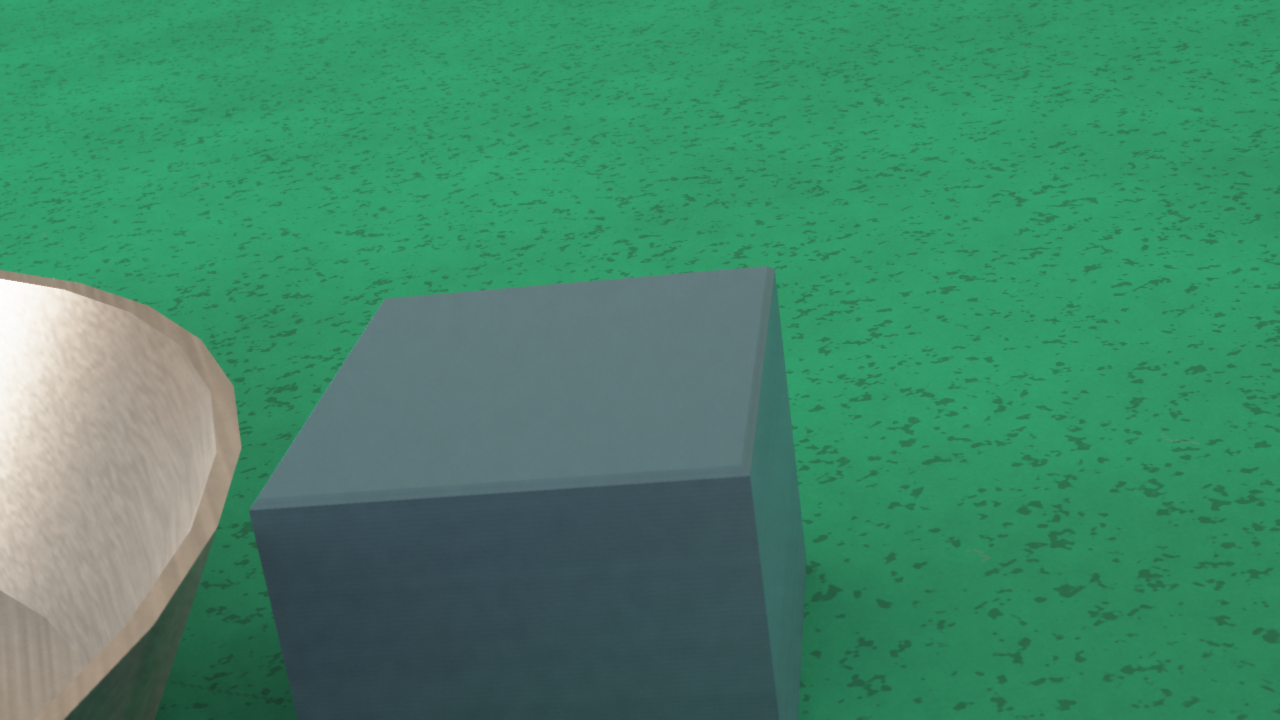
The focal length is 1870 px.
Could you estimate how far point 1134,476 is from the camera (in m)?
0.29

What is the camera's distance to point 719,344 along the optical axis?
0.23m

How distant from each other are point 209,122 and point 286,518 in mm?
393

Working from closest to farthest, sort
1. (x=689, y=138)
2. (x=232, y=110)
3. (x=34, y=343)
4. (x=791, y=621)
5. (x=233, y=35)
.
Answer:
(x=791, y=621) → (x=34, y=343) → (x=689, y=138) → (x=232, y=110) → (x=233, y=35)

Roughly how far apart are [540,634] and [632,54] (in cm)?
40.0

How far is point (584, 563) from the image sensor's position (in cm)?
20.5

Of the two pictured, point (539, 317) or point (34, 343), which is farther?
point (34, 343)

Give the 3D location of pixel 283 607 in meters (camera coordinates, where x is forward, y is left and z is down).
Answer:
(0.211, 0.040, 0.028)

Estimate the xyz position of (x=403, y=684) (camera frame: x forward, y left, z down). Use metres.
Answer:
(0.214, 0.027, 0.037)

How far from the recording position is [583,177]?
1.545 ft

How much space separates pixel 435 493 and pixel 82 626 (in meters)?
0.09

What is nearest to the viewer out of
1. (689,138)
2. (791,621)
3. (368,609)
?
(368,609)

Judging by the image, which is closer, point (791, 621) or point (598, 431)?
point (598, 431)

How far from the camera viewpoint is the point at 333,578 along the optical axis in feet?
0.69

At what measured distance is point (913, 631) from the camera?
0.830 feet

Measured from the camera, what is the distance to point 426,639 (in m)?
0.21

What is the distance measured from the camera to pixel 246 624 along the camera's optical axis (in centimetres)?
27.9

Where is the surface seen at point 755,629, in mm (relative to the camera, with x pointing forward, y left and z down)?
(206, -13, 30)

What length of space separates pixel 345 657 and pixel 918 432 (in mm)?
127

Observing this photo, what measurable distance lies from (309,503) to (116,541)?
0.07 metres

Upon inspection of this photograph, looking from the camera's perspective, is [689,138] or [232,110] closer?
[689,138]

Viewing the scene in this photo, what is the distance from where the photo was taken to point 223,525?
1.022 feet

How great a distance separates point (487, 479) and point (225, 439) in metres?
0.04
